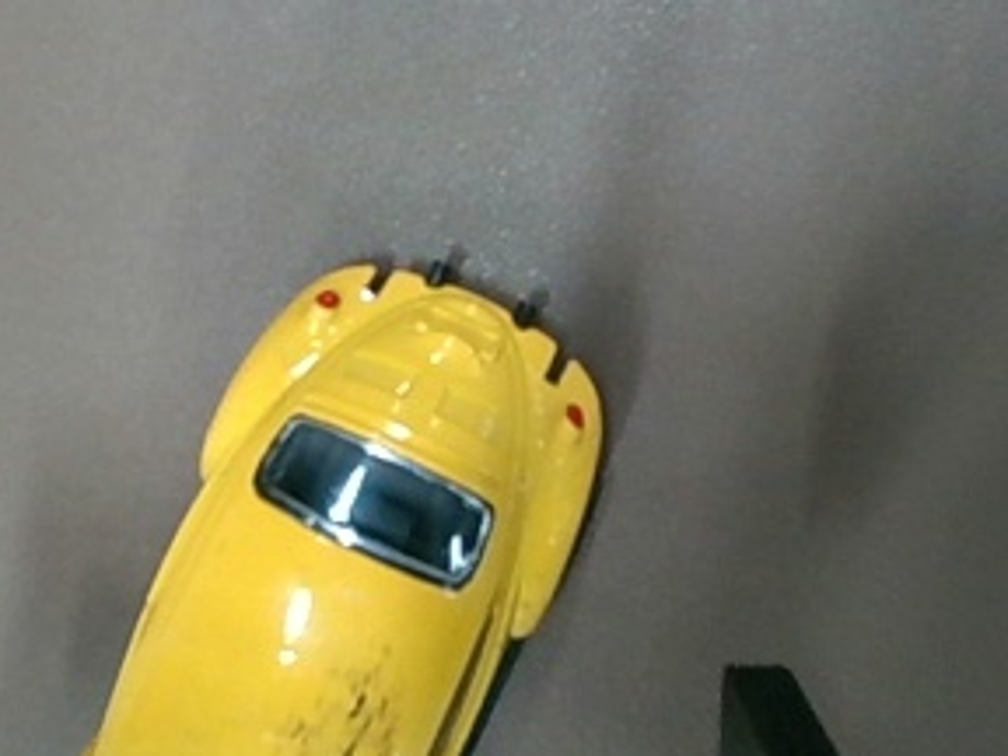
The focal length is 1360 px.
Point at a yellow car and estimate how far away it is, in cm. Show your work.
Location: (404, 442)
Opposite edges: (152, 586), (477, 726)
Apparent span = sqrt((477 - 152)^2 + (726 - 586)^2) = 354 px
Physical span: about 4.2 cm
Depth = focal length * physical span / apparent span = 1360 * 4.2 / 354 = 16.1 cm
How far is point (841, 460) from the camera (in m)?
0.171
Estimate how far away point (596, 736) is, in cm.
18.0
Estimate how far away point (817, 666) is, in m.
0.173
